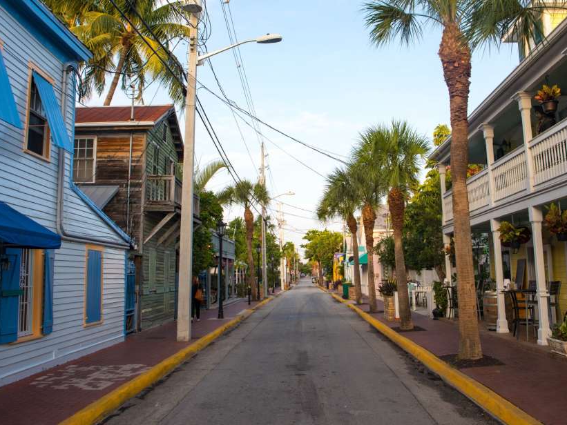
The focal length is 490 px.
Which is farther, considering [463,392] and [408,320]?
[408,320]

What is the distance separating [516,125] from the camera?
48.5 feet

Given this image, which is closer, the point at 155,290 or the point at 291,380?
the point at 291,380

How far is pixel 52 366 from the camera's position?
9777 millimetres

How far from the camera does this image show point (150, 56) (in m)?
21.7

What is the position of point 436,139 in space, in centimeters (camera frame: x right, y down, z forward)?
(831, -395, 2628)

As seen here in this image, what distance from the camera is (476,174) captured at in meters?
15.2

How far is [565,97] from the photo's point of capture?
12.3m

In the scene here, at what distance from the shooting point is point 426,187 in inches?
991

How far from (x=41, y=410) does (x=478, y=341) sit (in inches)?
288

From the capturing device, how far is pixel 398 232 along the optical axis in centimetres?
1603

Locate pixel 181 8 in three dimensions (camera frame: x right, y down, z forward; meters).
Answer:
(-2.91, -5.82, 14.02)

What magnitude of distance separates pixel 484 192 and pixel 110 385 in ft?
38.1

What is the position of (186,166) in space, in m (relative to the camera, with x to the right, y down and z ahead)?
(-2.78, -1.32, 14.17)

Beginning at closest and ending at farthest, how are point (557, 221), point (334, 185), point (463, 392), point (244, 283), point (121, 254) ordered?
point (463, 392) → point (557, 221) → point (121, 254) → point (334, 185) → point (244, 283)

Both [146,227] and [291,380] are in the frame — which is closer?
[291,380]

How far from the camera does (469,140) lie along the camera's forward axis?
15307 mm

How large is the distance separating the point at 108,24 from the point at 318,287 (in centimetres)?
6342

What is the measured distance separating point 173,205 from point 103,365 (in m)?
7.53

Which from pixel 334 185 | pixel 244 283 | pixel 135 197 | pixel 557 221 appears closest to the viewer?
pixel 557 221

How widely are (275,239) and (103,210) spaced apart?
55983 millimetres

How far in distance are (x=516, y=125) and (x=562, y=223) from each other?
524cm

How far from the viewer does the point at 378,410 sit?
6458mm
